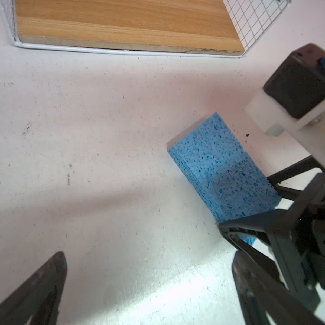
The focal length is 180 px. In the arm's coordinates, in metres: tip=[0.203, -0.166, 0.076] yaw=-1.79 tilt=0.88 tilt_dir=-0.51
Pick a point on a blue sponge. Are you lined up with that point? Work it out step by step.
Blue sponge: pixel (219, 168)
Spot straight below the gripper: (121, 252)
Gap right in the picture: about 0.097 m
Gap up in the picture: about 0.073 m
Picture right, in the arm's axes = (cos(yaw), sin(yaw)) = (cos(-1.79), sin(-1.79)) = (-0.217, -0.976)
Picture up, in the arm's axes = (-sin(yaw), cos(yaw)) = (0.976, -0.217)
Move = gap right * picture right + gap up * picture up = 0.097 * (-0.217, -0.976) + 0.073 * (0.976, -0.217) = (0.050, -0.111) m
Target = tip + move = (0.203, -0.166) + (0.050, -0.111) = (0.253, -0.277) m
Length of the move = sqrt(0.050^2 + (-0.111)^2) = 0.122 m
Lined up (within 0.02 m)? 0.122 >= 0.02, so no
